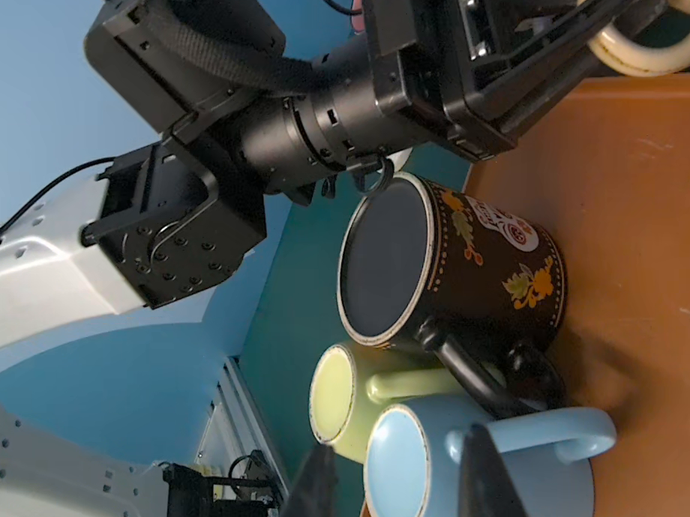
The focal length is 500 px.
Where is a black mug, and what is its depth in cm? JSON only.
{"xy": [449, 273], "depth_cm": 27.8}
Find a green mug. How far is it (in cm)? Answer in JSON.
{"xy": [364, 378], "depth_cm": 31.4}
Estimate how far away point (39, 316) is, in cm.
24.6
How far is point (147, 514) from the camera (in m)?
0.447
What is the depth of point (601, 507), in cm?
26.9
